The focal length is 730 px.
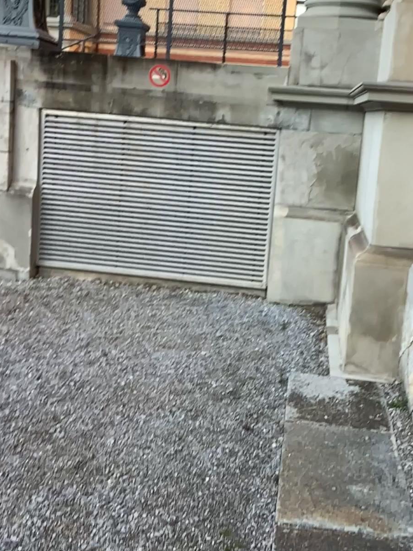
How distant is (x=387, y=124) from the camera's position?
15.8ft

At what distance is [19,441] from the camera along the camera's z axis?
3743mm

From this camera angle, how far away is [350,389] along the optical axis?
4649 millimetres

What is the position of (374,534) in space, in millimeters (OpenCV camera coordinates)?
(680, 1040, 3088)

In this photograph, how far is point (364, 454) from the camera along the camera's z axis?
3769mm

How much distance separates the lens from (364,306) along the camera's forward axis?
486cm

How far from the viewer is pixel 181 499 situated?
3307 millimetres

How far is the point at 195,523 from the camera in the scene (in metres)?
3.13

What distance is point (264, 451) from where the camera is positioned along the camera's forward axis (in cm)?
382

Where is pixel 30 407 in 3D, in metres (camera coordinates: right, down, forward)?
(-0.98, 0.72, 4.16)

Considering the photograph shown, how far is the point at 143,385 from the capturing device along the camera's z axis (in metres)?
4.59
